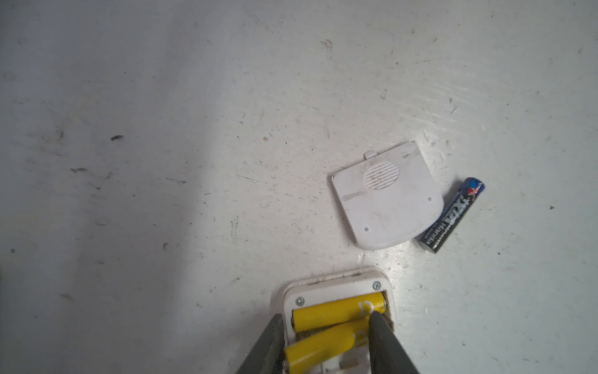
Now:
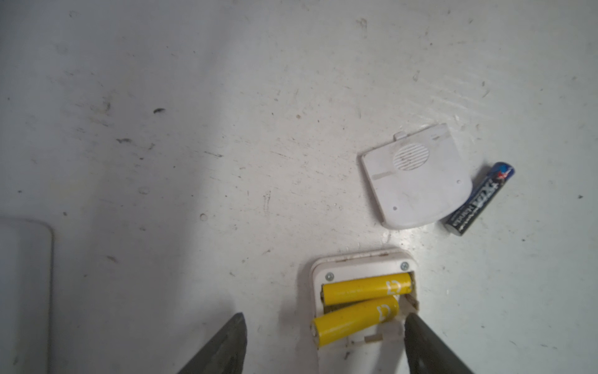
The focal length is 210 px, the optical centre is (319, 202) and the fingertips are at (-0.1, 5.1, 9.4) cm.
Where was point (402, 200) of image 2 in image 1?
[373, 220]
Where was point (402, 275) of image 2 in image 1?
[375, 295]
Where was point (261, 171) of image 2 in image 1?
[227, 196]
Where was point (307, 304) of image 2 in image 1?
[280, 333]
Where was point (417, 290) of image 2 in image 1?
[390, 309]
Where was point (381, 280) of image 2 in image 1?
[353, 302]
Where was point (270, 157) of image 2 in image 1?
[237, 181]
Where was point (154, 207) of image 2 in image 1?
[113, 239]
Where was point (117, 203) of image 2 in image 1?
[71, 237]
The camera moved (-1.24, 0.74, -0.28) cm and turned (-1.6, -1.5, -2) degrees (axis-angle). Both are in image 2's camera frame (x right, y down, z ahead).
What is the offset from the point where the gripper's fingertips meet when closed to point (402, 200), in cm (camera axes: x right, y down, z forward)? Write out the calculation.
Match in image 1: (373, 220)
Lens distortion: small
Without the rotation = (373, 220) rotated by (1.6, 1.5, 2) degrees = (378, 216)
Disparity in x = 378 − 402 = -24 px
Pixels from centre = 378 − 319 = 59 px
Depth = (focal length × move right − pixels from centre × move ahead) ÷ disparity = (210 × (-1.24) − 59 × (-0.28)) ÷ (-24) = (-260.4 − (-16.52)) ÷ (-24) = -243.88 ÷ (-24) = 10.2 cm
Right of the camera = (x − centre x) × depth ÷ focal length = (402 − 319) × 10.2 ÷ 210 = 4.0 cm
Down from the camera = (y − centre y) × depth ÷ focal length = (200 − 202) × 10.2 ÷ 210 = -0.1 cm
From the fingertips = (right, down, depth) − fingertips = (4.0, -0.1, 10.2) − (-0.1, 5.1, 9.4) = (4.1, -5.2, 0.8) cm
Between the fingers? no
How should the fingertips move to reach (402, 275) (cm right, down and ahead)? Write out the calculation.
Match in image 1: (375, 295)
Lens distortion: small
Without the rotation = (375, 295) rotated by (1.6, 1.5, 2) degrees = (377, 291)
Disparity in x = 377 − 402 = -25 px
Pixels from centre = 377 − 319 = 58 px
Depth = (focal length × move right − pixels from centre × move ahead) ÷ disparity = (210 × (-1.24) − 58 × (-0.28)) ÷ (-25) = (-260.4 − (-16.24)) ÷ (-25) = -244.16 ÷ (-25) = 9.8 cm
Right of the camera ≈ 3.8 cm
Down from the camera ≈ 3.2 cm
From the fingertips = (right, down, depth) − fingertips = (3.8, 3.2, 9.8) − (-0.1, 5.1, 9.4) = (3.9, -1.9, 0.4) cm
Between the fingers? maybe
